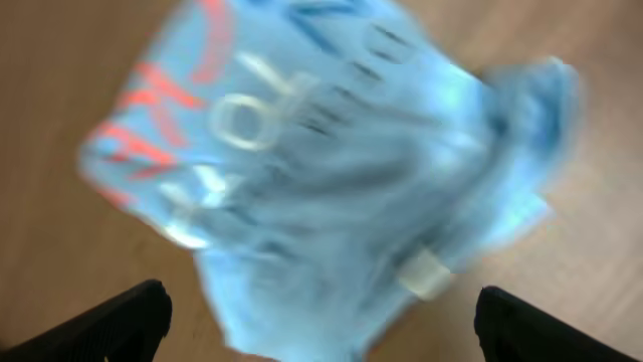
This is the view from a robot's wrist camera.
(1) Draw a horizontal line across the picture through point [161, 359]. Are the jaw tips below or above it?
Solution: above
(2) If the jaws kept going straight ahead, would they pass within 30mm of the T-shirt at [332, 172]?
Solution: yes
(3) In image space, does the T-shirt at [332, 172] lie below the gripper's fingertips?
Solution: no
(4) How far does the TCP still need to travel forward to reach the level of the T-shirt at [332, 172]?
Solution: 11.8cm
